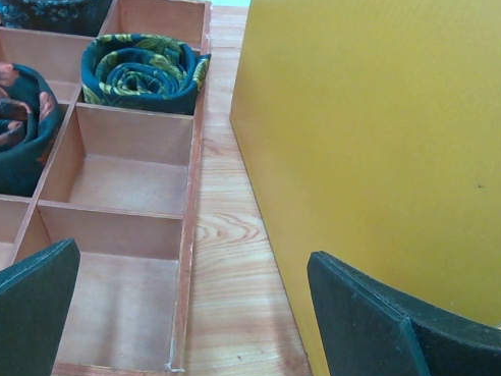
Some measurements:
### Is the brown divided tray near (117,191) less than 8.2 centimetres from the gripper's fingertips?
no

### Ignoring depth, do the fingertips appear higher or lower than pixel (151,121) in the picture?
lower

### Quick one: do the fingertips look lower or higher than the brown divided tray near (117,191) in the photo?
lower

